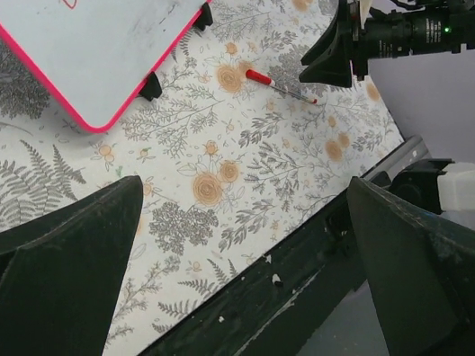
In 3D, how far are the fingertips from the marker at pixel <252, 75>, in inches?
roughly 16.1 inches
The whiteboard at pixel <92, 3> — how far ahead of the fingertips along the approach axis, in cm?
23.3 centimeters.
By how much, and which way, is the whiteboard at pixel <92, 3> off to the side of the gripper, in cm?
14.9 centimeters to the left or so.
